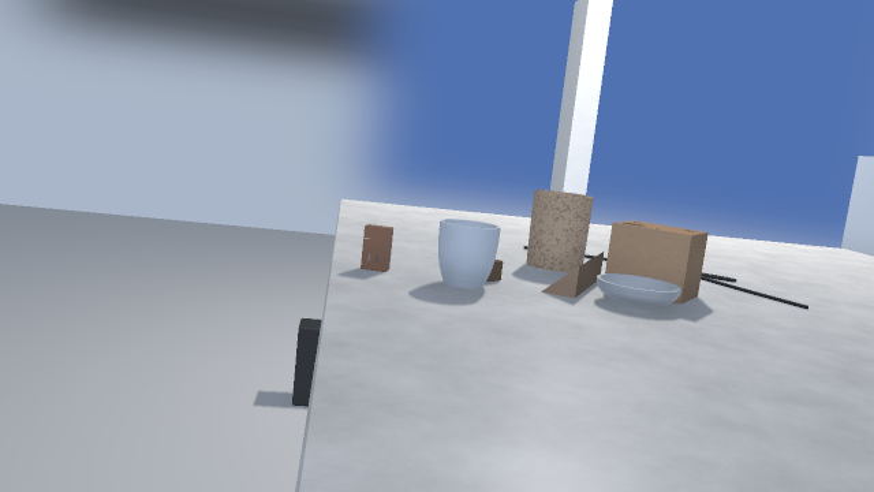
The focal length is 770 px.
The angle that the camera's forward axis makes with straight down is 81 degrees.
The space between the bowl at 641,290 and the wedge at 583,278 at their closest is 1.6 cm.
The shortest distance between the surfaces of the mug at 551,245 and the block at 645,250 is 6.1 cm.
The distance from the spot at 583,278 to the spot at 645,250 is 8.3 cm.
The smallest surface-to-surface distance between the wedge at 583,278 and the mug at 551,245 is 0.7 cm.
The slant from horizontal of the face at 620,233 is 89 degrees.
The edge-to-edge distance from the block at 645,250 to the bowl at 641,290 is 0.8 cm.
